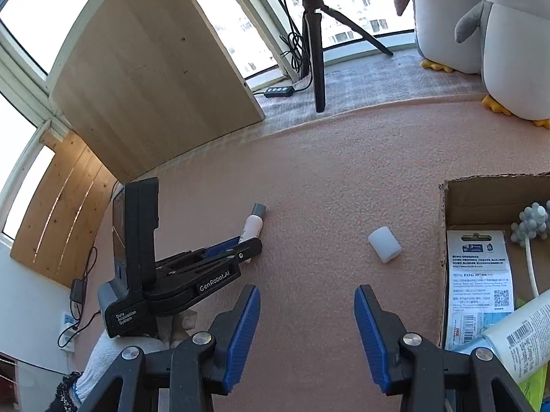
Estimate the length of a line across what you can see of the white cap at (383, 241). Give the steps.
Real span ≈ 3.1 cm
Endpoints: (375, 229), (394, 258)
Span in pixels = sqrt((394 - 375)^2 + (258 - 229)^2) = 35 px
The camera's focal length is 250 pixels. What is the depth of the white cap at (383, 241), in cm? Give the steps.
Depth = focal length * real span / span in pixels = 250 * 3.1 / 35 = 22.1 cm
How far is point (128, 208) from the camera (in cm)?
14.3
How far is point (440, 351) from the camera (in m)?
0.068
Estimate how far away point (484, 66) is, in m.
0.196
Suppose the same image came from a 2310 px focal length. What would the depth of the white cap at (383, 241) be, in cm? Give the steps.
Depth = focal length * real span / span in pixels = 2310 * 3.1 / 35 = 204.6 cm
